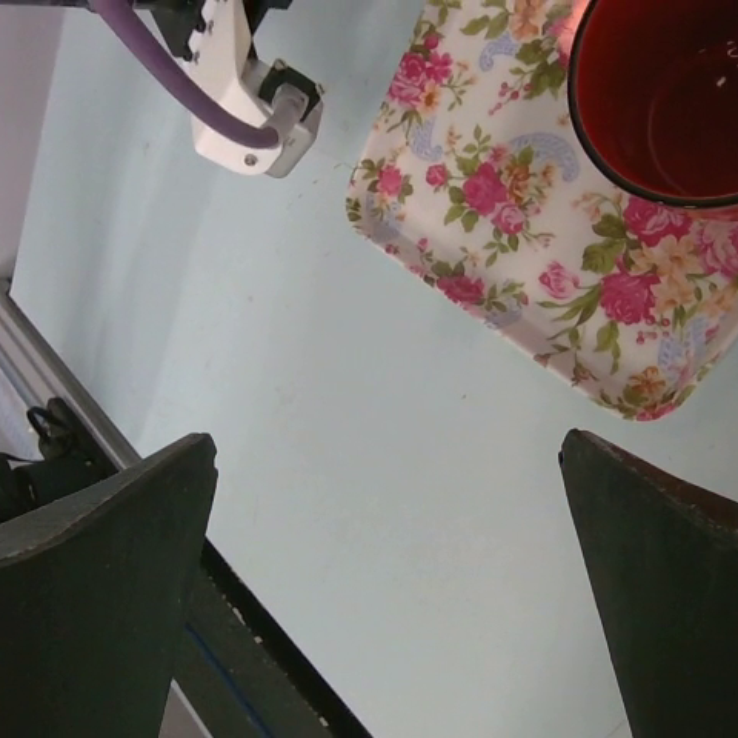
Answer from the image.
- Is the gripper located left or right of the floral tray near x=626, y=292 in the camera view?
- Left.
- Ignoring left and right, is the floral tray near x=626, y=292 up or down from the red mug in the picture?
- Down.
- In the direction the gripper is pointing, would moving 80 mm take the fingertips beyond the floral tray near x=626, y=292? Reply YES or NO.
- NO.
